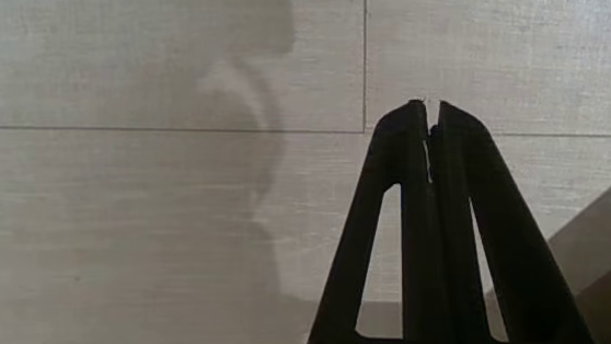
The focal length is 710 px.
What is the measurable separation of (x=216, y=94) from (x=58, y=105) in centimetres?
10.7

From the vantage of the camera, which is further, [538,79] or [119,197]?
[119,197]

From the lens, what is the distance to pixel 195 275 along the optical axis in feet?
1.73

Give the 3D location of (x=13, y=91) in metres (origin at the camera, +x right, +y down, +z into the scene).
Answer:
(-0.193, -0.054, 0.489)

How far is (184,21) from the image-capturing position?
0.46 m

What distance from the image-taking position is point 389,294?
0.51 metres

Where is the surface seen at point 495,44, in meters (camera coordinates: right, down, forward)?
(0.121, -0.082, 0.444)

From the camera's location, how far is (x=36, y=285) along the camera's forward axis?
54.3 cm

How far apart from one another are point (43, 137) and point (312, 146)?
0.601ft

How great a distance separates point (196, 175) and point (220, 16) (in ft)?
0.36

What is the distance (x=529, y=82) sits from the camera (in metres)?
0.45

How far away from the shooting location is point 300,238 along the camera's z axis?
508 millimetres

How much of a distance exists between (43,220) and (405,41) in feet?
0.94

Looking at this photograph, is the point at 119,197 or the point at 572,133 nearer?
the point at 572,133

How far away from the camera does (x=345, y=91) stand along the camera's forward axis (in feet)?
1.53

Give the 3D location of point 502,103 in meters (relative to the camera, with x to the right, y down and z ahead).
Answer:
(0.129, -0.045, 0.458)

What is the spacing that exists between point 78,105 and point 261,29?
0.444 ft

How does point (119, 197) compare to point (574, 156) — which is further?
point (119, 197)

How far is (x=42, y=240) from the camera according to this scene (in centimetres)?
52.9

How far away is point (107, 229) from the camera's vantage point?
521 mm

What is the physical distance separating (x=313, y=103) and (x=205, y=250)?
0.446 ft
